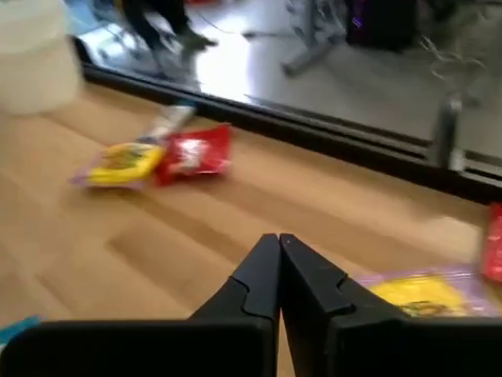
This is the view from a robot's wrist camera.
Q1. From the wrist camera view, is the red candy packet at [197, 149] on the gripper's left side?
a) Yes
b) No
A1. a

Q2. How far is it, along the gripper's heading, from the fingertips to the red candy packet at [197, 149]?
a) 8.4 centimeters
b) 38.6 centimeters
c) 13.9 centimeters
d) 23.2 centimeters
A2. d

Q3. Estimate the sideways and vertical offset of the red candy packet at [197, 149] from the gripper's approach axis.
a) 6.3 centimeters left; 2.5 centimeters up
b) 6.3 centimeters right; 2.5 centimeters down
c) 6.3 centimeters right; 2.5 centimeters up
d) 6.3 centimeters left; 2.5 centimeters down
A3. d

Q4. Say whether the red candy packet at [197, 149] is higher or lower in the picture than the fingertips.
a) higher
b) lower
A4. a

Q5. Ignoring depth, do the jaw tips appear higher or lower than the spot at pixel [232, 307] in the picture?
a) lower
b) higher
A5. b

